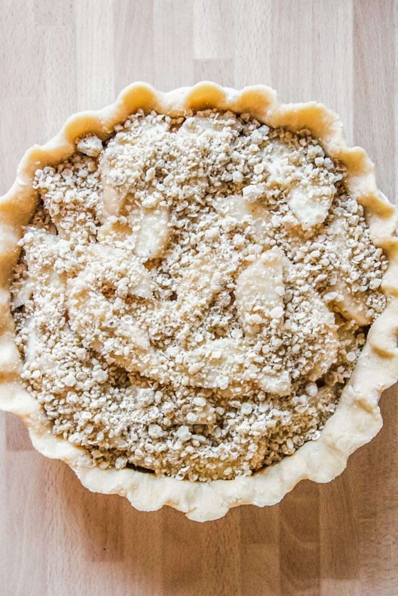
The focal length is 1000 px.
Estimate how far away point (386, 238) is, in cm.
57.0
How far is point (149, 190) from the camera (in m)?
0.571
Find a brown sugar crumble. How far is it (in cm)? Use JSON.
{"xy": [193, 295], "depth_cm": 56.9}
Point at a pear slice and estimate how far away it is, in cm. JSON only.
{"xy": [260, 290], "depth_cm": 56.2}
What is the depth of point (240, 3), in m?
0.627
